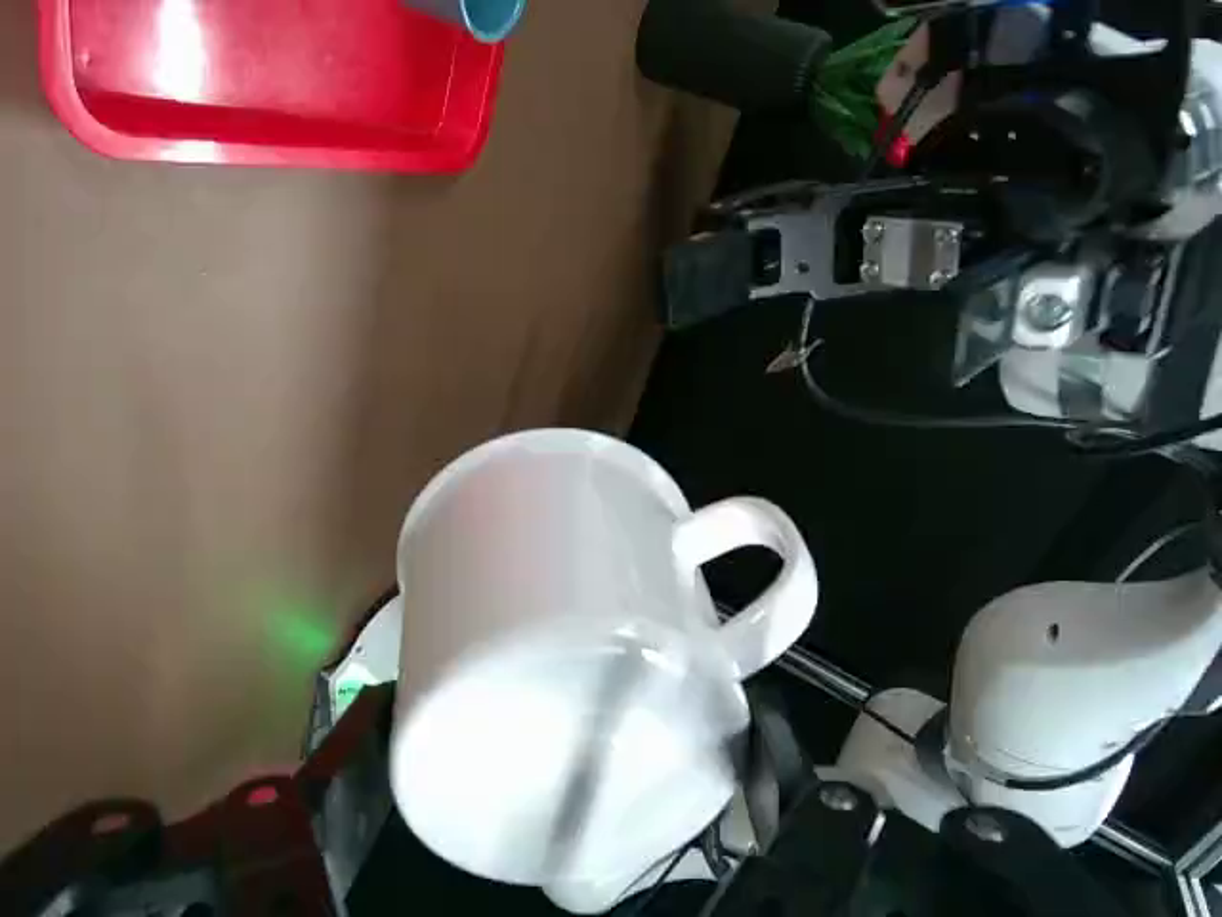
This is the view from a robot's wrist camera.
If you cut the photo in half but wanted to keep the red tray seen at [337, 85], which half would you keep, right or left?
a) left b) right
a
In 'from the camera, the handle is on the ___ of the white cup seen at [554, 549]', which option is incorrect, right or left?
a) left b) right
a
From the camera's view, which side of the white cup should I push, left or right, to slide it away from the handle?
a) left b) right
b
